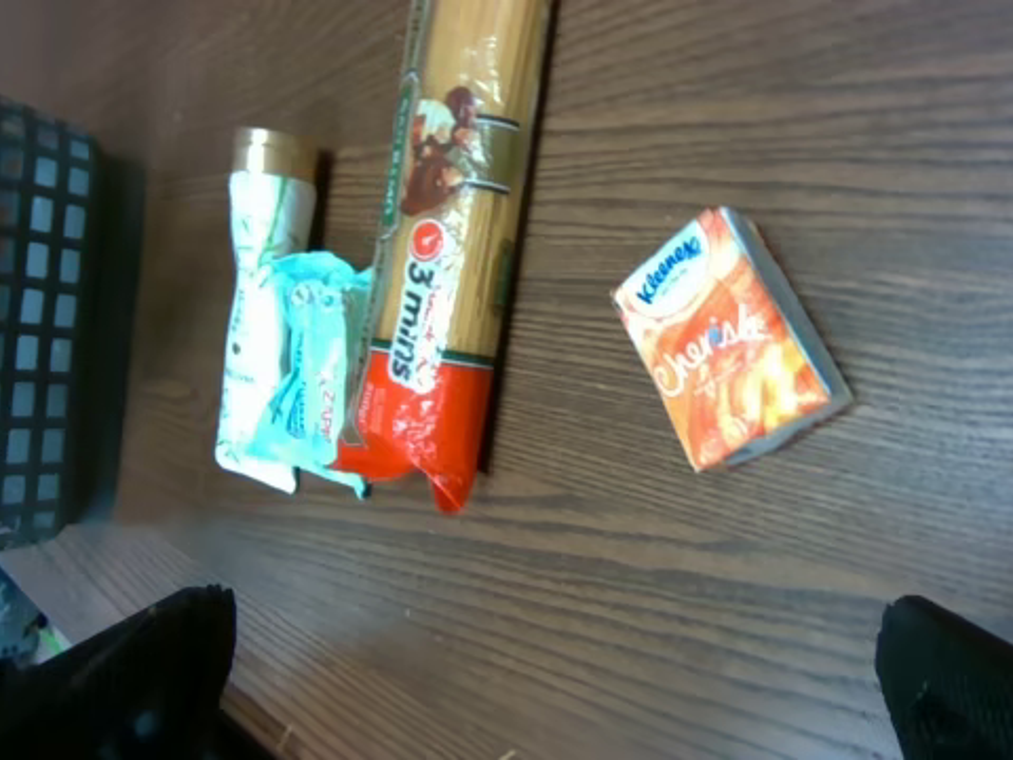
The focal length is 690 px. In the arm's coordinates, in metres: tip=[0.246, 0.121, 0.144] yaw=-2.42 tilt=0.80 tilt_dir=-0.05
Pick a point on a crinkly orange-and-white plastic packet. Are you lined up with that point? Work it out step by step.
Crinkly orange-and-white plastic packet: at (741, 368)
Where the gripper would land if it went straight down: (846, 523)
Gap right in the picture ≈ -0.022 m
Gap up in the picture ≈ 0.049 m
Picture right, in the arm's axes = (cos(yaw), sin(yaw)) = (cos(-2.42), sin(-2.42)) = (-0.751, -0.661)
Picture up, in the arm's axes = (-sin(yaw), cos(yaw)) = (0.661, -0.751)
Move = gap right × picture right + gap up × picture up = -0.022 × (-0.751, -0.661) + 0.049 × (0.661, -0.751) = (0.049, -0.022) m
Goal = tip + move = (0.246, 0.121) + (0.049, -0.022) = (0.295, 0.099) m
Distance to move = √(0.049² + (-0.022)²) = 0.054 m
Lined up (within 0.02 m)? 0.054 ≥ 0.02, so no
